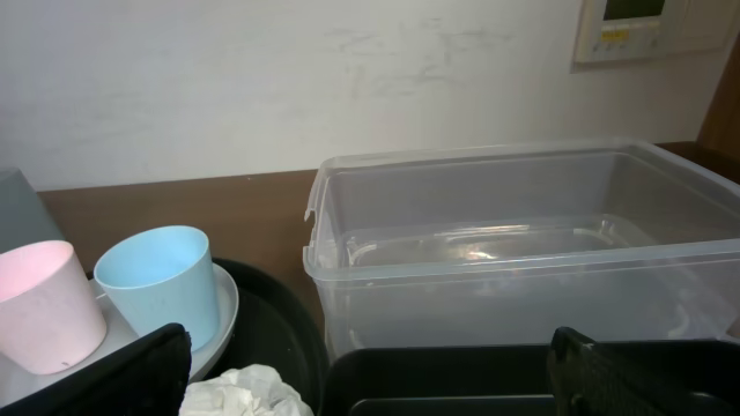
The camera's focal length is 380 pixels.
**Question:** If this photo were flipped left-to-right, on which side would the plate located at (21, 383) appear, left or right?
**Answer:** right

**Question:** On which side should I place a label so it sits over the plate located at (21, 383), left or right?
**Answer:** left

